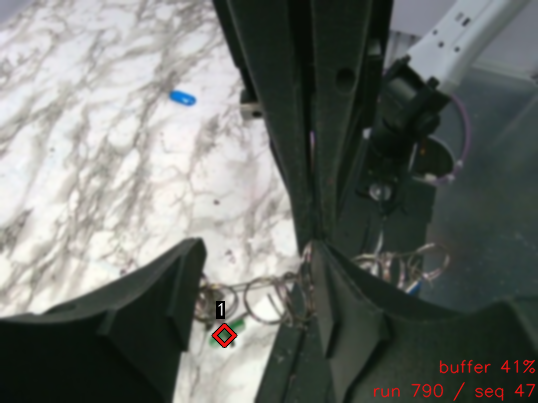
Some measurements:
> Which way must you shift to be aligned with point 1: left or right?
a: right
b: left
b
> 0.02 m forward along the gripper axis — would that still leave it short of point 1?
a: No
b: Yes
b
